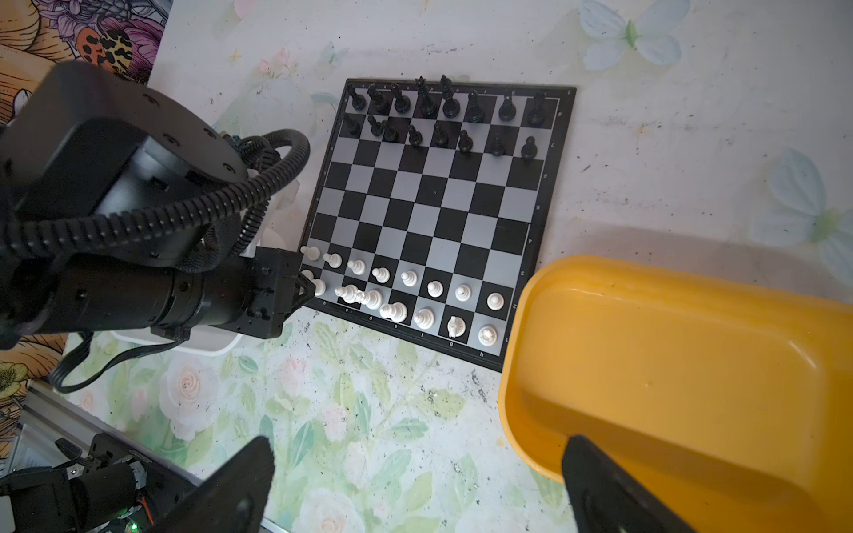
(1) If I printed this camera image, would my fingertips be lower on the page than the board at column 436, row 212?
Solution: Yes.
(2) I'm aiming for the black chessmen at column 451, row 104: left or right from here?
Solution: Right.
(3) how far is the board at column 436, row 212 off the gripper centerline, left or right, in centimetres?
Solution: I'd say 2.4 centimetres to the right.
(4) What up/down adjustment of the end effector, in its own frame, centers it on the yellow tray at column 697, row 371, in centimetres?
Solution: The gripper's vertical error to the yellow tray at column 697, row 371, expressed in its own frame, is 9.3 centimetres down.
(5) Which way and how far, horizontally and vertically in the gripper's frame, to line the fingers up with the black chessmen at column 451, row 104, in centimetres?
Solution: Move the gripper 4.2 centimetres to the right and 10.2 centimetres up.
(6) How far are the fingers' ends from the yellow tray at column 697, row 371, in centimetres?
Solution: Something like 29.3 centimetres.
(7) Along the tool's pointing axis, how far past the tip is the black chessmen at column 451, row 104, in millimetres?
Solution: About 326 millimetres.
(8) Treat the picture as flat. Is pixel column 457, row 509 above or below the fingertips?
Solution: Pixel column 457, row 509 appears below the fingertips in the picture.
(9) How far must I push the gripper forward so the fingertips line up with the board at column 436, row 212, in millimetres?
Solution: Still 269 millimetres.
